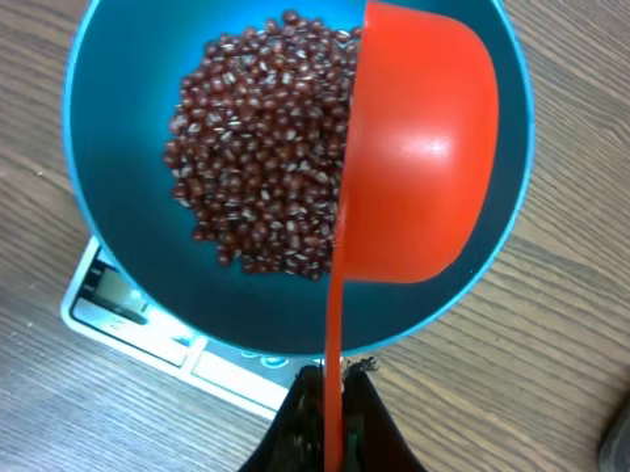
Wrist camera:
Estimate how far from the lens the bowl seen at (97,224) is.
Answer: 15.2 cm
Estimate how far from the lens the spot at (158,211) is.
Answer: 18.6 cm
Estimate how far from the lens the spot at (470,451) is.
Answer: 27.7 cm
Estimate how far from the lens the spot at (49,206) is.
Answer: 24.8 cm
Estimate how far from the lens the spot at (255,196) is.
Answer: 19.4 cm
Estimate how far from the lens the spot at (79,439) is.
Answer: 26.2 cm
